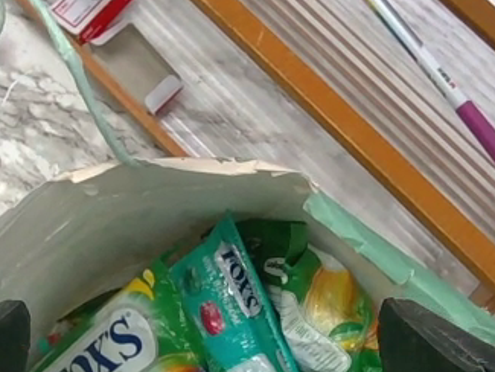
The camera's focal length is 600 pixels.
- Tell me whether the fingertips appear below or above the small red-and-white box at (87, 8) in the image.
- below
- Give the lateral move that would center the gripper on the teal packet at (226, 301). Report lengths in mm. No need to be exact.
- 6 mm right
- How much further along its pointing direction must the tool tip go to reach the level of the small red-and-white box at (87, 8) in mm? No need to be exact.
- 382 mm
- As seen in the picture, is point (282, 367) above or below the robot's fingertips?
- below
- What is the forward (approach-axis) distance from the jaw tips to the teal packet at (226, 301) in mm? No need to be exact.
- 96 mm
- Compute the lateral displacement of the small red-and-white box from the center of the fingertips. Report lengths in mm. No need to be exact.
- 107 mm left
